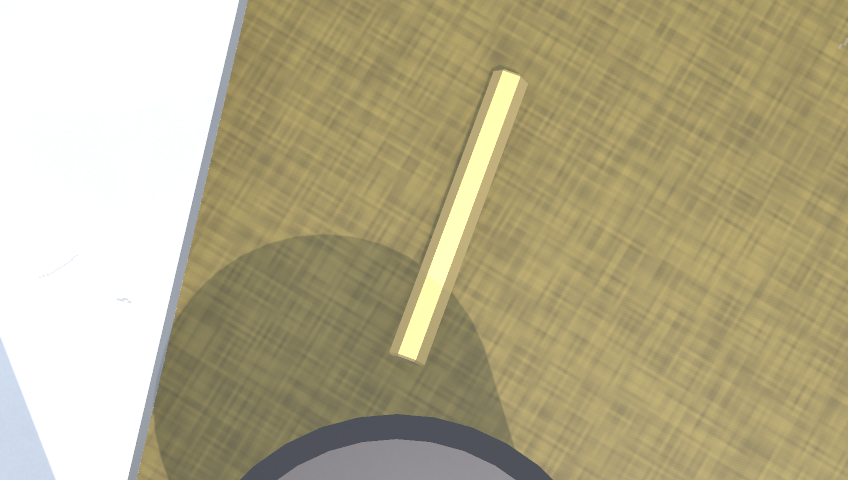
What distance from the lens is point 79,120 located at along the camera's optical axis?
42.9cm

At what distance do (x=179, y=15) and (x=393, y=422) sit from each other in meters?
0.147

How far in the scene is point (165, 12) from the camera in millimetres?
433

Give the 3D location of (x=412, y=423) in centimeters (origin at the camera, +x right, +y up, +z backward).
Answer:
(-0.2, -2.7, -31.3)

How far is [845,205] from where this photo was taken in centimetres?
44.1

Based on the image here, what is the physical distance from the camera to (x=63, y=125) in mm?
429

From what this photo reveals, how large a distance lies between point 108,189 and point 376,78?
0.202 ft

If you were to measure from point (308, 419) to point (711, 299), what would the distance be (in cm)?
8.7

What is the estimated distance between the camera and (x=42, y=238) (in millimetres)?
425

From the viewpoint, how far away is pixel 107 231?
16.75 inches

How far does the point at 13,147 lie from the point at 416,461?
0.153m

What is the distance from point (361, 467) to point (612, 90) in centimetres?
15.8

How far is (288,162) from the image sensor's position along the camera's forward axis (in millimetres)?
441

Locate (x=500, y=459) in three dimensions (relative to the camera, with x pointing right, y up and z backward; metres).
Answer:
(0.011, -0.032, -0.311)

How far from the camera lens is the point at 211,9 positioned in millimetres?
433

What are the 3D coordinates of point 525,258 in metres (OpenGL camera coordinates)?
(0.021, -0.004, -0.439)

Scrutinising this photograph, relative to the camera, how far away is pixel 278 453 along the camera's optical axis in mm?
313
